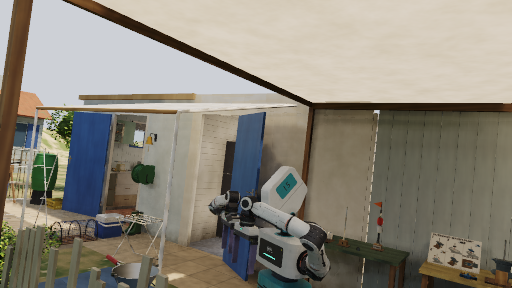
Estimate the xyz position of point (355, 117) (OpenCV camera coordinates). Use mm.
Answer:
(1192, -318, 4087)

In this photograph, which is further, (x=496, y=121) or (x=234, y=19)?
(x=496, y=121)

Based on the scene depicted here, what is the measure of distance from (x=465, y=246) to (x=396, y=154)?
1106 mm

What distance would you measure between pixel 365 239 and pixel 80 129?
592.6 centimetres

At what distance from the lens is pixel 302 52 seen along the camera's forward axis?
8.006 feet

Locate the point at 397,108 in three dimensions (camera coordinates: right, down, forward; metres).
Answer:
(1.564, -0.392, 3.769)

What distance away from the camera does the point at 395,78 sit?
9.336ft

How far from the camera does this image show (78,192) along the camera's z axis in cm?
688.7

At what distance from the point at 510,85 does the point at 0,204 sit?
3452 mm

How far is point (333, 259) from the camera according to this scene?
13.369 feet

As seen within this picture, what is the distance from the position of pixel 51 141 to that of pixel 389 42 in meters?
23.975

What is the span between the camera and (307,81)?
329.7cm

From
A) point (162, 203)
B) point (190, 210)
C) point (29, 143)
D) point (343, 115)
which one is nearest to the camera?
point (343, 115)

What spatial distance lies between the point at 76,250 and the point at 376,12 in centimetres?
165.5

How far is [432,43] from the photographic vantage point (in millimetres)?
2008

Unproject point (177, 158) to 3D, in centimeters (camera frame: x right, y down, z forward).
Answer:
(-131.2, 24.2, 569.9)

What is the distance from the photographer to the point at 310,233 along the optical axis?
4.144 ft

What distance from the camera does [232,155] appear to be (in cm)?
613.5

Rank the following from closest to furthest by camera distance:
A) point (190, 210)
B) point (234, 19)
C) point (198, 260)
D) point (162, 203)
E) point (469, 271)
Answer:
point (234, 19) → point (469, 271) → point (198, 260) → point (190, 210) → point (162, 203)

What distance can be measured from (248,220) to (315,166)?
119.03 inches

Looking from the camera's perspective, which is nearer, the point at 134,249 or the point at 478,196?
the point at 478,196

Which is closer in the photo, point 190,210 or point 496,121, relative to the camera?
point 496,121

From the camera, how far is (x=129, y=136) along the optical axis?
8.133 m
